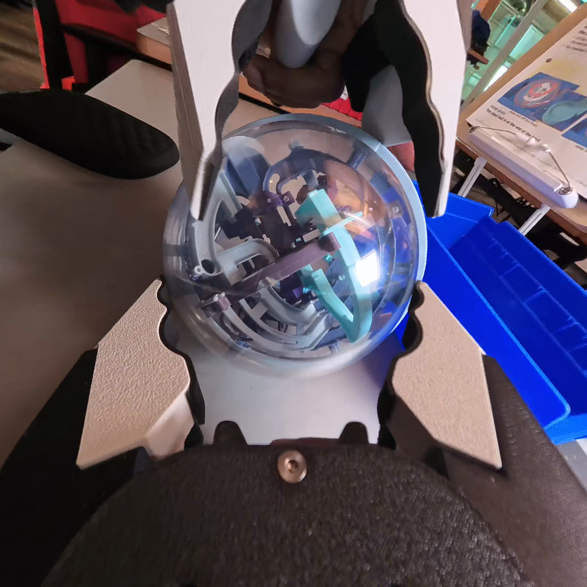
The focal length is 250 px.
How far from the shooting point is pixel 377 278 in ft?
0.385

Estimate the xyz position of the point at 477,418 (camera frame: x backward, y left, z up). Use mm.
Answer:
(-62, -47, -31)

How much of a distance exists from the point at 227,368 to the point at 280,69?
19.8 cm

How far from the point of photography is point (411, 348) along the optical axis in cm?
8.3

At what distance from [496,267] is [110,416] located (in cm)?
45.7

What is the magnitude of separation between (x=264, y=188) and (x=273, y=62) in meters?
0.086

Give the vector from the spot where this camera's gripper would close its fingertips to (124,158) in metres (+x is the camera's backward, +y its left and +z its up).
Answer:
(-0.126, 0.191, 0.138)

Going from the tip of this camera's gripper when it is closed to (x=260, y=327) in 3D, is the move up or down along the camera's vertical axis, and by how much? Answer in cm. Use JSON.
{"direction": "down", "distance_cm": 3.1}

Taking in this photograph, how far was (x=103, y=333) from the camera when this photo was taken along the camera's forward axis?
6.87 inches

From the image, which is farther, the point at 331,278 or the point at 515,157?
the point at 515,157

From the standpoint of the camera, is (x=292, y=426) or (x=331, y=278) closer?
(x=331, y=278)

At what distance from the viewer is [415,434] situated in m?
0.064

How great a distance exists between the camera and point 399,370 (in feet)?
0.244

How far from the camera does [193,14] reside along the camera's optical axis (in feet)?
0.256

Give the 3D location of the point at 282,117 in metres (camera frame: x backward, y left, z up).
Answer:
(-0.123, 0.005, 0.088)

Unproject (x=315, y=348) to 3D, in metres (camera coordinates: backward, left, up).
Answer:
(-0.122, -0.011, -0.027)

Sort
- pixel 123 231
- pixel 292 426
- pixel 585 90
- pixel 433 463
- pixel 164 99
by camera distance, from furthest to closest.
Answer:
1. pixel 164 99
2. pixel 585 90
3. pixel 123 231
4. pixel 292 426
5. pixel 433 463

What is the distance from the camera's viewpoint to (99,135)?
28.5cm

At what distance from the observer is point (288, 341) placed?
0.392 ft

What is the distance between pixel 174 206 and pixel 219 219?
0.073ft

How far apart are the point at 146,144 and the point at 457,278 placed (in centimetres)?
37.9

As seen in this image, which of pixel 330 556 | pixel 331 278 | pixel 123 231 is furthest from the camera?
pixel 123 231

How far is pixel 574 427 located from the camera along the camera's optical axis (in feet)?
0.684

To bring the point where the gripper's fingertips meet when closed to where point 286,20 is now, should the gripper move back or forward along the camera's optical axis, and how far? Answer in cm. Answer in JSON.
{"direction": "back", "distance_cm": 3.4}

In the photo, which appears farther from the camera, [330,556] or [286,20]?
[286,20]

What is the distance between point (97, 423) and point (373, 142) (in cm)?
15.2

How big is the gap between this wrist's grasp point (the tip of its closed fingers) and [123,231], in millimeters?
190
